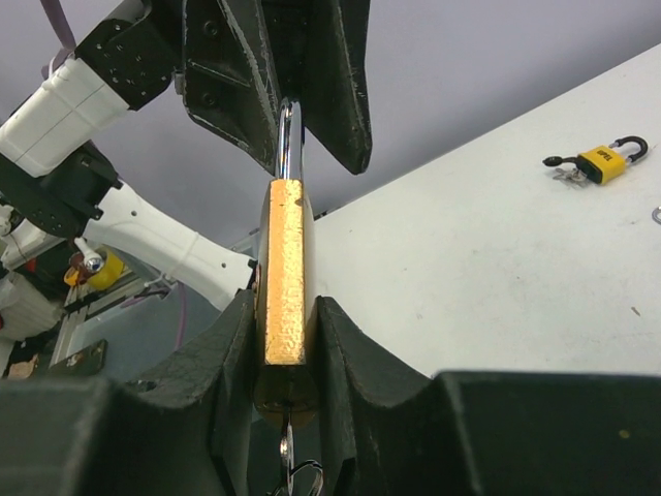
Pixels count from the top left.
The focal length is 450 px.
Query: The spot at column 20, row 254 closer than the spot at column 220, row 241?
Result: No
Query: How far does the spot at column 378, row 471 lie from the point of view of this shot?
Result: Roughly 61 millimeters.
Query: How far from the camera would you say the spot at column 607, row 167 is?
Result: I'd estimate 600 millimeters.
Query: What's the as-the-crow-flies distance from the spot at column 20, row 254 to the spot at column 578, row 62?
Result: I get 1490 millimeters.
Query: Estimate the true distance between the spot at column 607, row 167 and the spot at column 378, row 471.
Result: I'd say 656 millimeters.
Query: How far into the scene is the spot at column 578, row 62, counting from the camera?
Result: Looks like 787 millimeters.
Query: Can you estimate how far the spot at column 626, row 251 is from the spot at column 220, row 241?
Result: The distance is about 651 millimeters.
Query: Camera distance of the spot at column 215, row 255?
Result: The depth is 539 millimeters.
